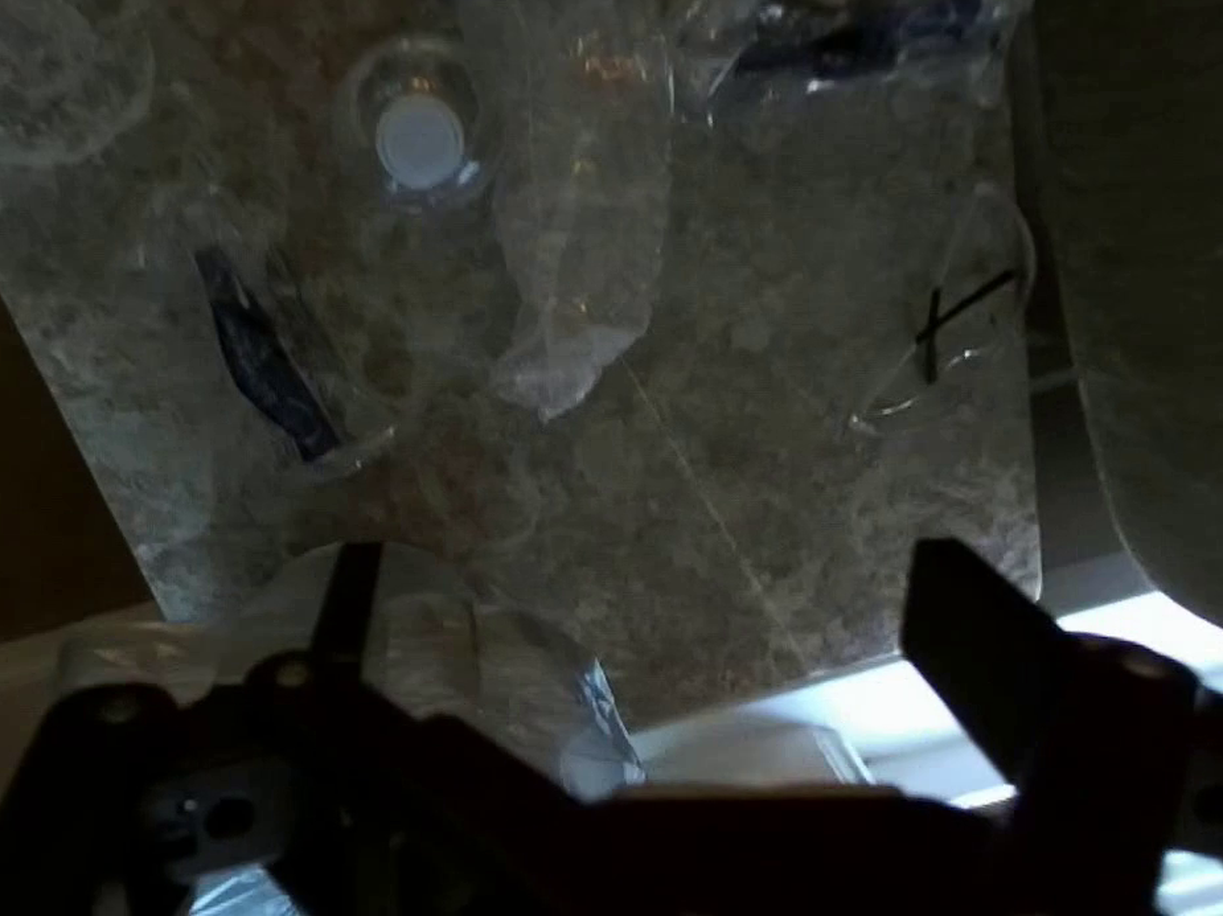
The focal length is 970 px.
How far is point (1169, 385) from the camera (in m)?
0.477
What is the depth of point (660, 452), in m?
0.574
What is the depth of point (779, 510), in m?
0.592
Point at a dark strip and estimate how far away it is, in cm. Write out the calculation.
Pixel: (266, 349)
Opposite edges: (195, 259), (321, 462)
Span in the image = sqrt((321 - 195)^2 + (462 - 259)^2) = 239 px
Physical span: about 11.8 cm
Depth = focal length * physical span / span in the image = 970 * 11.8 / 239 = 47.9 cm
